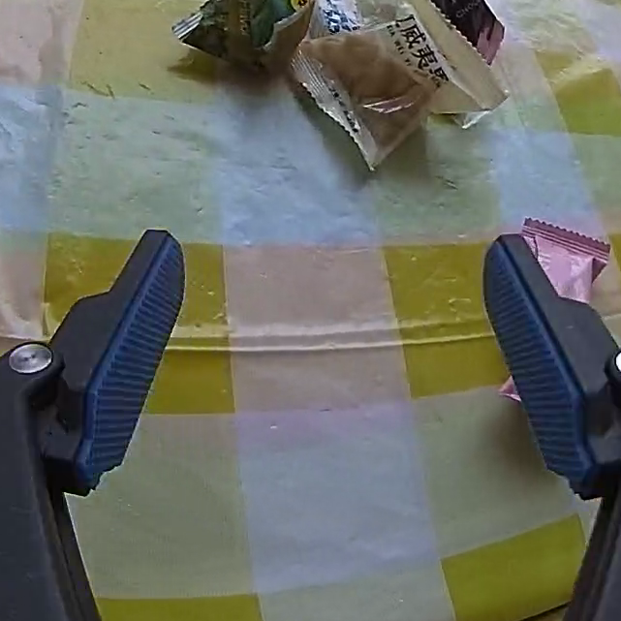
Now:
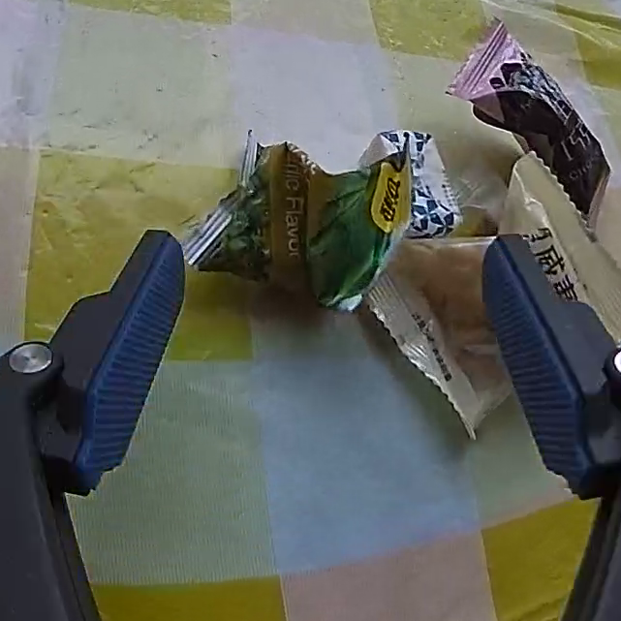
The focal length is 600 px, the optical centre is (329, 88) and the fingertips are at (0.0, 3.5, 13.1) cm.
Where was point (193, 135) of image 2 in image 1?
out of view
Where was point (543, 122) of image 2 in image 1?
out of view
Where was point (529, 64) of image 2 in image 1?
out of view
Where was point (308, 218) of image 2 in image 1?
[251, 5]
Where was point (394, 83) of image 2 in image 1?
out of view
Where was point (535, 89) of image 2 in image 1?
out of view
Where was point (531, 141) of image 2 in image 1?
out of view
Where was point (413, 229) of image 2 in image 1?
[327, 30]
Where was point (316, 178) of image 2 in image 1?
out of view
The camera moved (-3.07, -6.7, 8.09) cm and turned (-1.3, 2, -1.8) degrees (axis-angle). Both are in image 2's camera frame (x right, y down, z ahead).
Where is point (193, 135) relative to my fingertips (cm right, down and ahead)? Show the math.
Same point in image 1: out of view, so can't triangulate
Estimated depth ≈ 17.0 cm
Right of the camera = (x − centre x) × depth / focal length = (193 − 329) × 17.0 / 600 = -3.9 cm
Down from the camera = (y − centre y) × depth / focal length = (135 − 88) × 17.0 / 600 = 1.3 cm
From the fingertips = (right, down, depth) − fingertips = (-3.9, 1.3, 17.0) − (0.0, 3.5, 13.1) = (-3.9, -2.2, 3.9) cm
Would closing now pinch that exact spot? no
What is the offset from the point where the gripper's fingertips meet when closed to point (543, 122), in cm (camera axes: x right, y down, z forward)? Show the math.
Same point in image 1: out of view, so can't triangulate
Estimated depth ≈ 18.8 cm
Right of the camera ≈ 7.0 cm
Down from the camera ≈ 1.1 cm
From the fingertips = (right, down, depth) − fingertips = (7.0, 1.1, 18.8) − (0.0, 3.5, 13.1) = (7.0, -2.4, 5.7) cm
Would closing now pinch that exact spot? no
